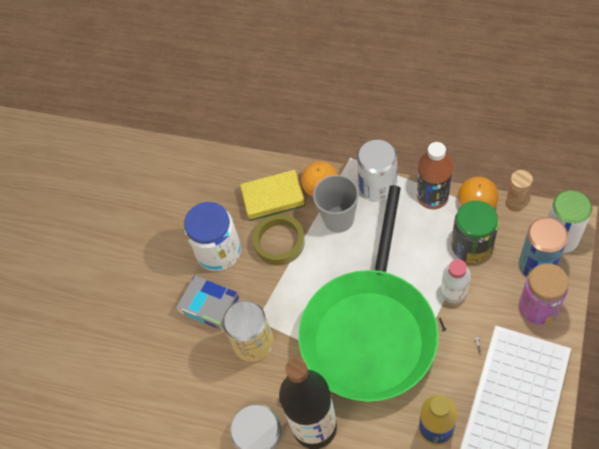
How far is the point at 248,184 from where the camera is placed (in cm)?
157.7

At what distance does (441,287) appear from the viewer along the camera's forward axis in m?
1.432

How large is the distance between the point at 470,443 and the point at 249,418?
36.4cm

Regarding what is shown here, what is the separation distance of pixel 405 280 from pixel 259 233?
0.966 feet

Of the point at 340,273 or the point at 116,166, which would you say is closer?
the point at 340,273

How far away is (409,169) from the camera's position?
2.405 m

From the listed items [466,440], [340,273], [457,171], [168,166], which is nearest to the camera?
[466,440]

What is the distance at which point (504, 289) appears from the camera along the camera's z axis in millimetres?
1446

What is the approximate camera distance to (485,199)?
146.8 cm

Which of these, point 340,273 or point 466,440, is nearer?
point 466,440

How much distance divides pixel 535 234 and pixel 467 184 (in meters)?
0.179

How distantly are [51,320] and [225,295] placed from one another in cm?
33.9

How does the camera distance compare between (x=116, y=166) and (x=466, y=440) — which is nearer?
(x=466, y=440)

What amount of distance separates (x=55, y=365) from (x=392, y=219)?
66.9 cm

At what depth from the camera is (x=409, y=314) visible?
1435mm

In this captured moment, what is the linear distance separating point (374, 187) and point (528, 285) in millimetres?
341

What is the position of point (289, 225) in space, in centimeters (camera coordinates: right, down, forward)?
(-2.0, 0.3, 154.8)

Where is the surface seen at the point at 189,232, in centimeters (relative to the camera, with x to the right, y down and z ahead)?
(-19.6, 1.3, 142.9)

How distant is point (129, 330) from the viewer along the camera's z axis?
148.1 centimetres

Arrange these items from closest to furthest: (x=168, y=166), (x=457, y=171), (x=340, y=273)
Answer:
(x=340, y=273) < (x=168, y=166) < (x=457, y=171)

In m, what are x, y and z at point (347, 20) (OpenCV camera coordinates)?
(0.161, -0.691, 2.717)

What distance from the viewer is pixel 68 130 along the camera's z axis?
5.652 feet

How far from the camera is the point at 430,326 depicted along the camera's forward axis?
1393mm
